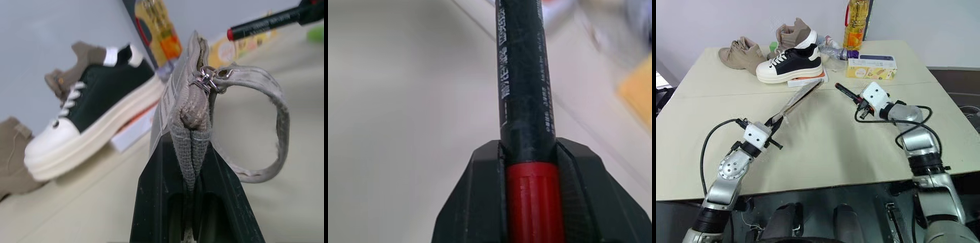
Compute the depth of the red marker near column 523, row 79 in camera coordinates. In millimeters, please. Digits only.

98

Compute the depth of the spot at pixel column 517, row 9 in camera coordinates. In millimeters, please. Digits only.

109

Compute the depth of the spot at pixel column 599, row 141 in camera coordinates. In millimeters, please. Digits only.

248

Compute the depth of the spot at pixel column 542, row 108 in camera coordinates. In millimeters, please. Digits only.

94

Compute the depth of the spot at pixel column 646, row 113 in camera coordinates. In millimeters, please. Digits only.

285

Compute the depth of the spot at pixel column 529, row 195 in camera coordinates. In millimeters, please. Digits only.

76

